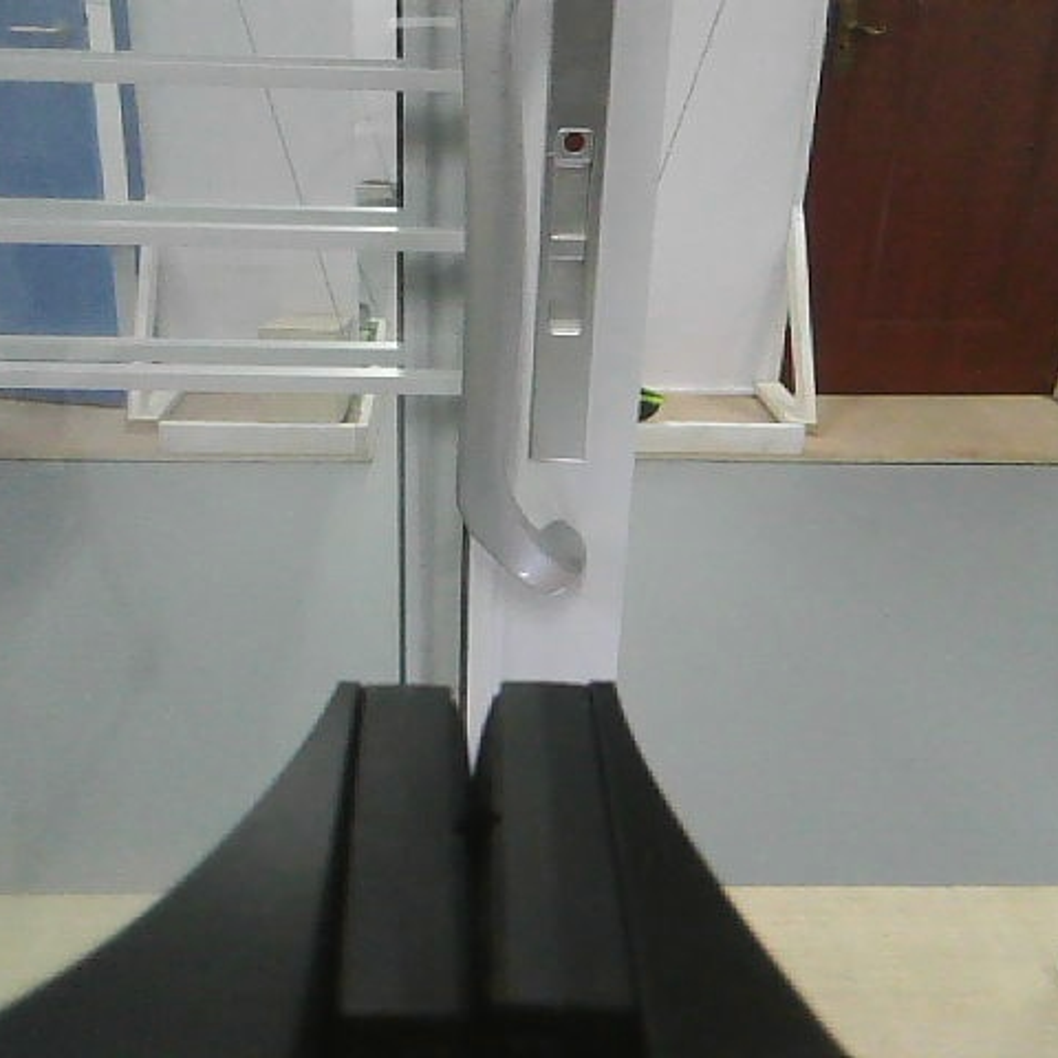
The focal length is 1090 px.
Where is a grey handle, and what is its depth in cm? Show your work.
Position in the image: (545, 556)
Endpoints: (462, 52), (529, 585)
Span in the image = √((529 − 462)² + (585 − 52)²) = 537 px
True span ≈ 23.0 cm
Distance = focal length × true span / span in the image = 1090 × 23.0 / 537 = 46.7 cm
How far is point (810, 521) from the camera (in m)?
2.451
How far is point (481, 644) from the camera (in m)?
0.536
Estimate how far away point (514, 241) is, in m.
0.459
